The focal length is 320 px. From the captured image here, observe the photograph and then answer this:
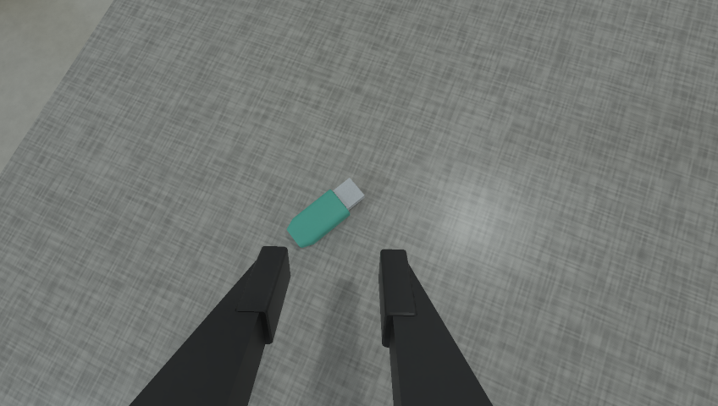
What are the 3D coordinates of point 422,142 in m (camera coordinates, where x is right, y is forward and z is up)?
(0.037, 0.186, 0.035)

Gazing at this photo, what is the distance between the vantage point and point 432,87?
7.61 inches

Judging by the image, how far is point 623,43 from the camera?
19.2cm

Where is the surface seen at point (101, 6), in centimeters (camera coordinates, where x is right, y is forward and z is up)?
(-111.5, 139.4, 85.1)

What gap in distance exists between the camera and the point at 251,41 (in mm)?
208

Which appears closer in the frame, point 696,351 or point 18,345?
point 696,351

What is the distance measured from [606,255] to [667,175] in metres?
0.06

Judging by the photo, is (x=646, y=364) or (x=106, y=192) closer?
(x=646, y=364)

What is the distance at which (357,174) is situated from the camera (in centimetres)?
18.5

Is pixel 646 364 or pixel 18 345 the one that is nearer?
pixel 646 364

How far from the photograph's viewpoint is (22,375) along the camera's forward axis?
17.2 centimetres

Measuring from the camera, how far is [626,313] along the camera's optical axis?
0.526 ft

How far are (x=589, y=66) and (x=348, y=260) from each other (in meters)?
0.18

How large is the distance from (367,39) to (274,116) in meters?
0.08

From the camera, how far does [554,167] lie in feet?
0.58

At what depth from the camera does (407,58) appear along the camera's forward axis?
0.651 feet

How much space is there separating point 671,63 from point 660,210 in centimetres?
8.9

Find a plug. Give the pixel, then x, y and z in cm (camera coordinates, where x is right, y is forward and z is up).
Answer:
(324,214), at (-1.8, 17.0, -0.6)
